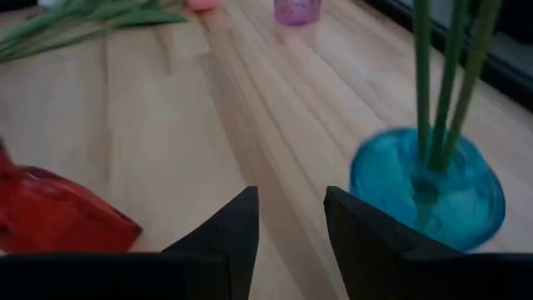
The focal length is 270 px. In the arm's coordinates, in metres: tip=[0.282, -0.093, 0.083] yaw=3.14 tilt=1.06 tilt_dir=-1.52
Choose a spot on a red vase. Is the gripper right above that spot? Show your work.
Red vase: pixel (58, 219)
Where the gripper would land: (297, 269)
Error right in the picture ~ -0.126 m
Error up in the picture ~ 0.008 m
Picture right, in the arm's axes = (cos(yaw), sin(yaw)) = (cos(3.14), sin(3.14)) = (-1.000, 0.002)
Picture up, in the arm's axes = (-sin(yaw), cos(yaw)) = (-0.002, -1.000)
Move = error right * picture right + error up * picture up = -0.126 * (-1.000, 0.002) + 0.008 * (-0.002, -1.000) = (0.126, -0.008) m
Target = tip + move = (0.282, -0.093) + (0.126, -0.008) = (0.408, -0.101) m
Distance to move = sqrt(0.126**2 + (-0.008)**2) = 0.126 m
Lined up (within 0.02 m)? 0.126 >= 0.02, so no
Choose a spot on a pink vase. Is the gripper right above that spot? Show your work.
Pink vase: pixel (296, 12)
Where the gripper would land: (297, 269)
Error right in the picture ~ 0.021 m
Error up in the picture ~ 0.332 m
Picture right, in the arm's axes = (cos(yaw), sin(yaw)) = (cos(3.14), sin(3.14)) = (-1.000, 0.002)
Picture up, in the arm's axes = (-sin(yaw), cos(yaw)) = (-0.002, -1.000)
Move = error right * picture right + error up * picture up = 0.021 * (-1.000, 0.002) + 0.332 * (-0.002, -1.000) = (-0.022, -0.332) m
Target = tip + move = (0.282, -0.093) + (-0.022, -0.332) = (0.260, -0.425) m
Distance to move = sqrt((-0.022)**2 + (-0.332)**2) = 0.333 m
Lined up (within 0.02 m)? 0.333 >= 0.02, so no
